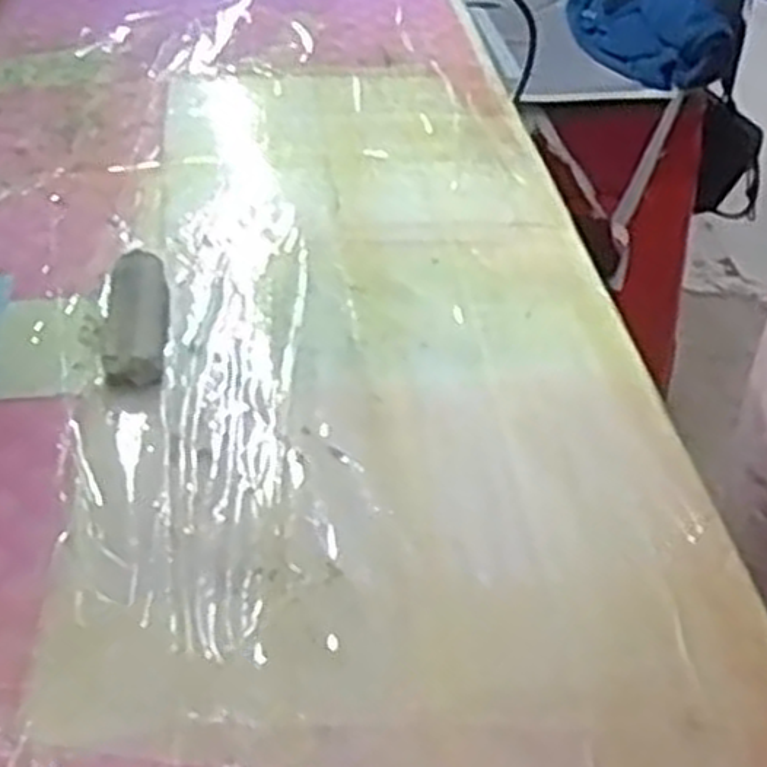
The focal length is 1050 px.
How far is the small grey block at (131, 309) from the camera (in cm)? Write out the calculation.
Endpoints: (145, 250), (128, 386)
Actual size ≈ 5.1 cm
Apparent size = sqrt((145 - 128)^2 + (386 - 250)^2) = 137 px
Depth = focal length * actual size / apparent size = 1050 * 5.1 / 137 = 39.1 cm
